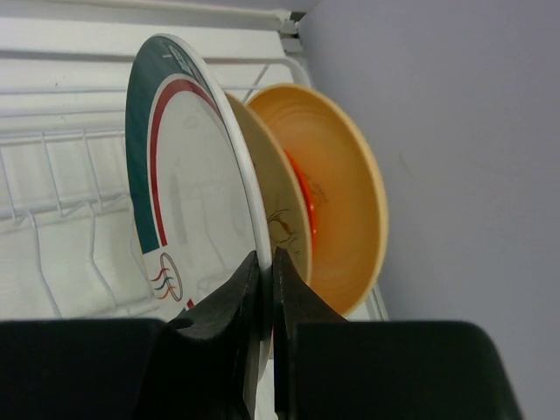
Operator: Who's closer to the camera, the spot at 75,234 or the spot at 523,367?
(A) the spot at 523,367
(B) the spot at 75,234
Robot: (B) the spot at 75,234
Operator: If I'm looking through this camera, how far away is the spot at 151,257?
(A) 18 cm
(B) 27 cm
(C) 12 cm
Robot: (B) 27 cm
Operator: How far are the spot at 523,367 and the spot at 151,257 from each other?
(A) 67 cm
(B) 14 cm
(C) 23 cm
(D) 40 cm
Robot: (D) 40 cm
Operator: Which one is more in the foreground, the spot at 10,312 or the spot at 503,360?
(A) the spot at 503,360
(B) the spot at 10,312
Robot: (B) the spot at 10,312
Operator: If I'm looking through this camera, how far away is the spot at 234,52?
(A) 43 cm
(B) 22 cm
Robot: (A) 43 cm
Operator: Are the camera and the spot at 202,94 separated by more than 20 cm?
(A) No
(B) Yes
Robot: (A) No
